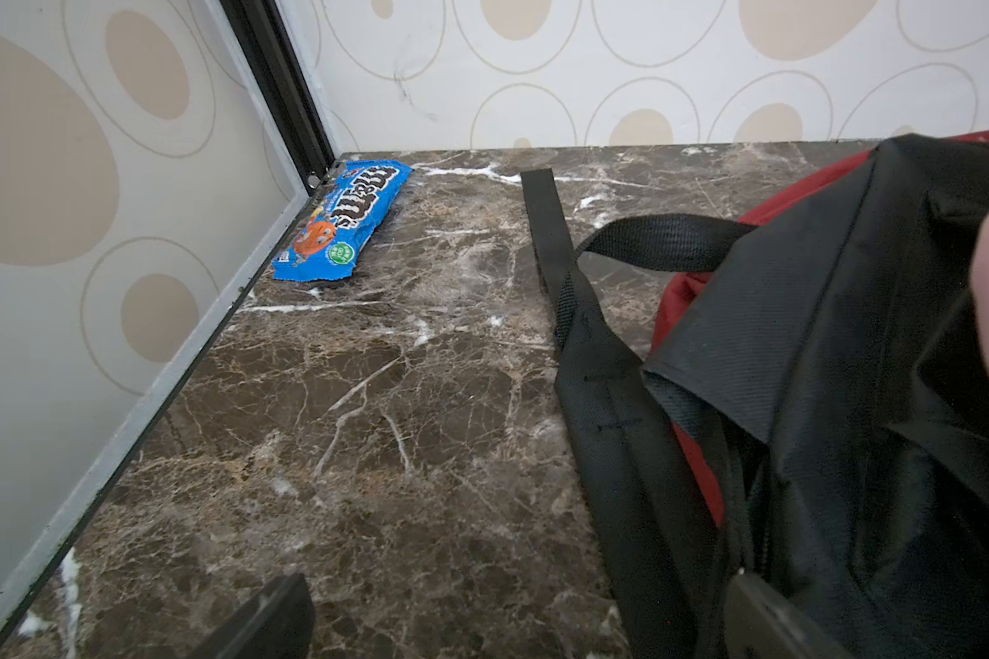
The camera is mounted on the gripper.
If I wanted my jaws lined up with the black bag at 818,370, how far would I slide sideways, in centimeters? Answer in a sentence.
To be in line with the black bag at 818,370, the fingertips should slide 9.9 centimeters to the right.

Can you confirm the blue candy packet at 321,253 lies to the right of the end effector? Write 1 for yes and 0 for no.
0

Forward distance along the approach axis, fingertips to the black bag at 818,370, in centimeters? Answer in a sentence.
The forward distance from the fingertips along the gripper's pointing direction to the black bag at 818,370 is 6.0 centimeters.

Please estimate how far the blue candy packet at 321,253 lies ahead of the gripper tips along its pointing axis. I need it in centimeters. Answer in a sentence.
The fingertips would draw level with the blue candy packet at 321,253 after a forward move of 22.0 centimeters.

